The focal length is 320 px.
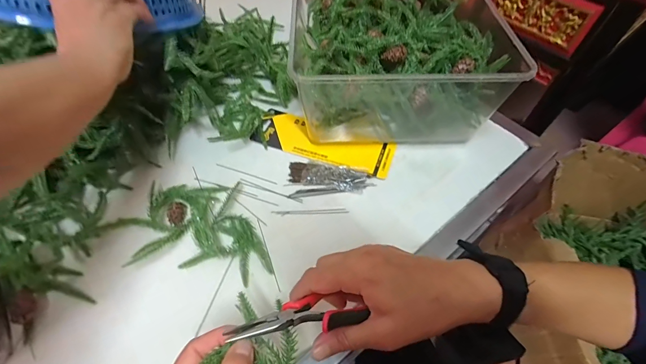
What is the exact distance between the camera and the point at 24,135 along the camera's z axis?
8.42 inches

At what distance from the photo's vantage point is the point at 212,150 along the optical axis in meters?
0.494

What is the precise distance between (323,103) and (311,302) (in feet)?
0.988

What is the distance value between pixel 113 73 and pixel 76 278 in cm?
24.8

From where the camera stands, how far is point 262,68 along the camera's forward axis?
59.5 cm

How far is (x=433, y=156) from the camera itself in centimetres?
49.8

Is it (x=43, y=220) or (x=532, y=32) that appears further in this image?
(x=532, y=32)

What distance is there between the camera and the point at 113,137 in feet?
1.407

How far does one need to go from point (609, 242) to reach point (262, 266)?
1.079m

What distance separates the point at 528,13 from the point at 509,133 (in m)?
0.480

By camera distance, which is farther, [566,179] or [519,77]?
[566,179]

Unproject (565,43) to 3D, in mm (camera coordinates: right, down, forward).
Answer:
(589, -337, 767)

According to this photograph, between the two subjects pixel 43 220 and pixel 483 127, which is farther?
pixel 483 127

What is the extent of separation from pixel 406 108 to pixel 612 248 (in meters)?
0.890

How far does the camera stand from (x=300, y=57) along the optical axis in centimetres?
54.8

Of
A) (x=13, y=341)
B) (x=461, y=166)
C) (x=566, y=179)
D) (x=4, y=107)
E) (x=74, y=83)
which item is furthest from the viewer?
(x=566, y=179)

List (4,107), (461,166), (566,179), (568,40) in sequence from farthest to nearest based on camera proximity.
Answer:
1. (566,179)
2. (568,40)
3. (461,166)
4. (4,107)

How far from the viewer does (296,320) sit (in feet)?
0.776

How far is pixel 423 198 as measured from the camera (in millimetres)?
455

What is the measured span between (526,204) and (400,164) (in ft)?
1.916

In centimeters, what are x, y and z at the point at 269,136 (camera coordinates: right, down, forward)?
(-8.7, -7.3, 50.8)

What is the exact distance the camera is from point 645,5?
62.1 centimetres

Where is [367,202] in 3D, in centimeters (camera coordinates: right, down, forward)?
(6.3, 2.9, 44.3)
